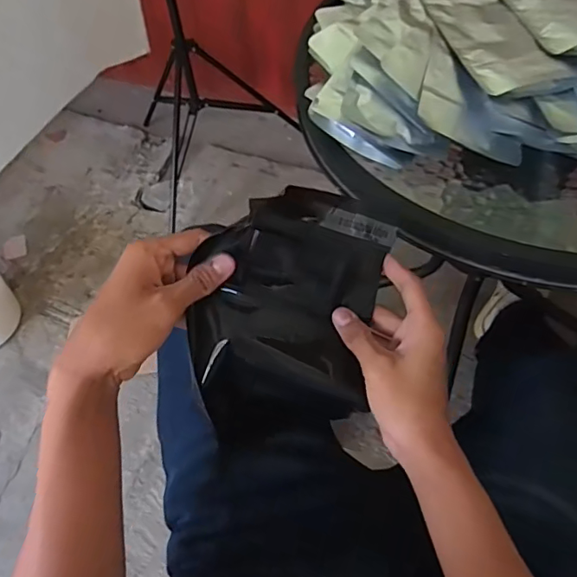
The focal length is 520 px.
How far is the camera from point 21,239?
1433mm

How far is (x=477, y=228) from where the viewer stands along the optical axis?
19.35 inches

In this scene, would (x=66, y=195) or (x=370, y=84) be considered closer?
(x=370, y=84)

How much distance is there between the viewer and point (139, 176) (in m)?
1.572

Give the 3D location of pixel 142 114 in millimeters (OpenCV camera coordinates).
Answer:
(-475, -560, 1706)

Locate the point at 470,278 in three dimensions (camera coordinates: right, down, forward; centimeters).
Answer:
(30.2, -1.4, 86.8)

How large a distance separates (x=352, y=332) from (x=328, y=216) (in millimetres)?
99

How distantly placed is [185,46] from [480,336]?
3.194ft

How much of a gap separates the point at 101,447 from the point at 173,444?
14.2 cm

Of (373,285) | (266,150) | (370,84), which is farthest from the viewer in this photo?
(266,150)

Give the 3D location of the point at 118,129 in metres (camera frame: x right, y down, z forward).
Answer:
(-0.555, -0.513, 1.704)

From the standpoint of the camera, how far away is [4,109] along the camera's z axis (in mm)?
940

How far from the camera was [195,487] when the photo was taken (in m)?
0.482

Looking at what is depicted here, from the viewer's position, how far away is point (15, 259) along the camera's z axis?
138.8 cm

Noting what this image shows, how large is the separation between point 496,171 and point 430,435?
0.306 m

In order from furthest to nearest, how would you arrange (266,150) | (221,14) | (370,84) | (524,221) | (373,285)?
1. (266,150)
2. (221,14)
3. (370,84)
4. (524,221)
5. (373,285)

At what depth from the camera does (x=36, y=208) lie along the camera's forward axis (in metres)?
1.476

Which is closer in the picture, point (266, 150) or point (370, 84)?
point (370, 84)

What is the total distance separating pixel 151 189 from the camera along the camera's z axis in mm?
1560

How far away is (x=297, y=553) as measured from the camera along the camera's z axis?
43.2cm

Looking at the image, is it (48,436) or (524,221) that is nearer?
(48,436)

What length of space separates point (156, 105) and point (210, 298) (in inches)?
54.37

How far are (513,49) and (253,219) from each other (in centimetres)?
35.8
